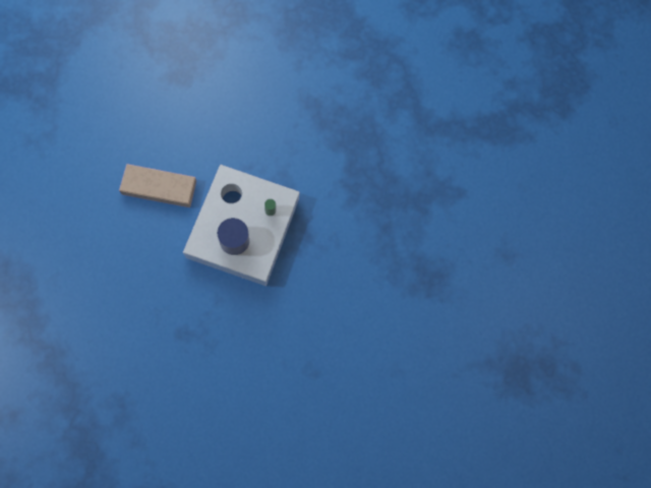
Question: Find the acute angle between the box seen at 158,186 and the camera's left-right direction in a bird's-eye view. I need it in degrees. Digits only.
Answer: 10

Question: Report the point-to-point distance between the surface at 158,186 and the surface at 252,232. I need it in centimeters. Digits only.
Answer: 8

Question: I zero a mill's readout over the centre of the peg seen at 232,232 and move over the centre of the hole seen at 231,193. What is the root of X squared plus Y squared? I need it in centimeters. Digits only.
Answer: 4

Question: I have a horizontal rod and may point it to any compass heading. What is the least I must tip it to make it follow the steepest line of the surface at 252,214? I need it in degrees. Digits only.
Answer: 0

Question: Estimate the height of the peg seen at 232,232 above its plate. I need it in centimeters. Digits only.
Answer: 2

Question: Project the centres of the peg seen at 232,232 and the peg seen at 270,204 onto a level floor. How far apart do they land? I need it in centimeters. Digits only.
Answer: 4

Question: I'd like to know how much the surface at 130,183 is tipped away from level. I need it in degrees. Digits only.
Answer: 0

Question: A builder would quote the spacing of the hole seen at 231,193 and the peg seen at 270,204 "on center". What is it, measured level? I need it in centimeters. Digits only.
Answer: 3

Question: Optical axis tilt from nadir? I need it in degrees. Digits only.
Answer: 16

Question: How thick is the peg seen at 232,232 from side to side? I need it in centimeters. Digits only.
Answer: 2

